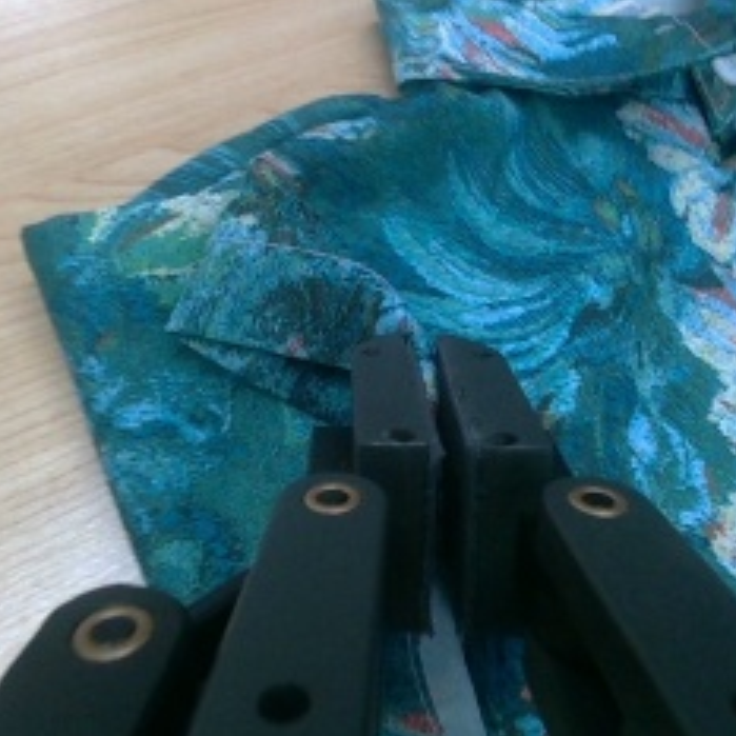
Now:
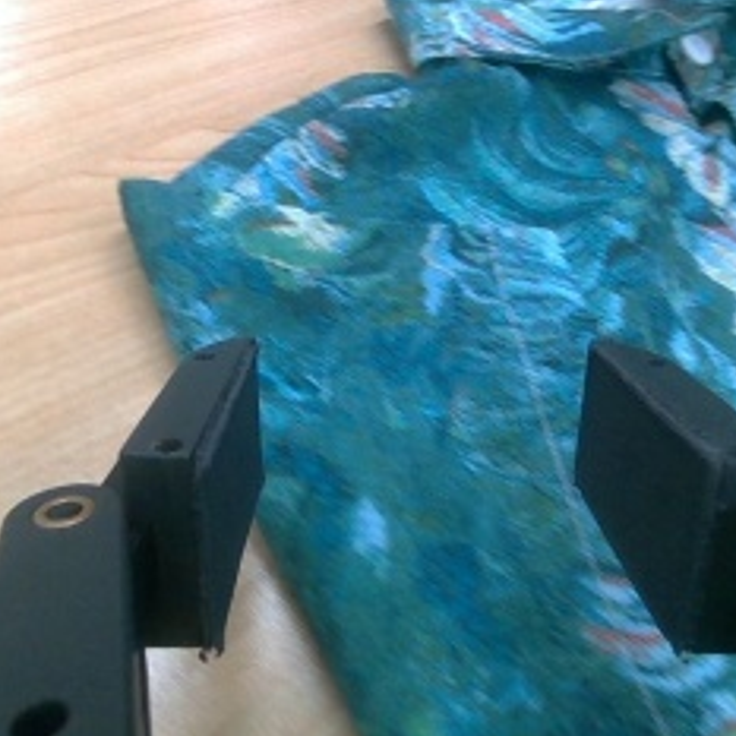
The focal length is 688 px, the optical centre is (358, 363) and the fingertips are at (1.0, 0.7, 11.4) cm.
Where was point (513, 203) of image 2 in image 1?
[483, 249]
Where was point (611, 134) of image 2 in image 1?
[607, 171]
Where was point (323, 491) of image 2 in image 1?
[219, 553]
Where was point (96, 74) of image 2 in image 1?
[61, 80]
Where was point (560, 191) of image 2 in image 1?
[540, 235]
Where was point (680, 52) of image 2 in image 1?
[707, 70]
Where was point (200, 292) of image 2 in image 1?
[87, 343]
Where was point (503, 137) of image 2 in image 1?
[484, 171]
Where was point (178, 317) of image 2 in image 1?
[75, 374]
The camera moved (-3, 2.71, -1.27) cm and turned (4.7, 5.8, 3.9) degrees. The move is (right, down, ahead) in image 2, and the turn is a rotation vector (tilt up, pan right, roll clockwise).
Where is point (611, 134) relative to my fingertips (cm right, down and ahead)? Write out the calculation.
In image 1: (607, 171)
Lens distortion: small
Corrected for the turn = (607, 171) rotated by (-4.7, -5.8, -3.9) degrees = (516, 222)
Disparity in x = 516 - 611 = -95 px
Pixels from centre = 516 - 358 = 158 px
Depth = (focal length · move right - pixels from centre · move ahead) / disparity = (688 · (-3) - 158 · (-1.27)) / (-95) = (-2064 - (-200.66)) / (-95) = -1863.34 / (-95) = 19.6 cm
Right of the camera = (x - centre x) · depth / focal length = (611 - 358) · 19.6 / 688 = 7.2 cm
Down from the camera = (y - centre y) · depth / focal length = (134 - 363) · 19.6 / 688 = -6.5 cm
Offset = (right, down, depth) - fingertips = (7.2, -6.5, 19.6) - (1.0, 0.7, 11.4) = (6.2, -7.2, 8.2) cm
Between the fingers? no
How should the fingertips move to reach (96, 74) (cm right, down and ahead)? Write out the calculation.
In image 1: (61, 80)
Lens distortion: small
Corrected for the turn = (61, 80) rotated by (-4.7, -5.8, -3.9) degrees = (-33, 155)
Disparity in x = -33 - 96 = -129 px
Pixels from centre = -33 - 358 = -391 px
Depth = (focal length · move right - pixels from centre · move ahead) / disparity = (688 · (-3) - (-391) · (-1.27)) / (-129) = (-2064 - 496.57) / (-129) = -2560.57 / (-129) = 19.8 cm
Right of the camera = (x - centre x) · depth / focal length = (96 - 358) · 19.8 / 688 = -7.5 cm
Down from the camera = (y - centre y) · depth / focal length = (74 - 363) · 19.8 / 688 = -8.3 cm
Offset = (right, down, depth) - fingertips = (-7.5, -8.3, 19.8) - (1.0, 0.7, 11.4) = (-8.5, -9.0, 8.4) cm
Between the fingers? no
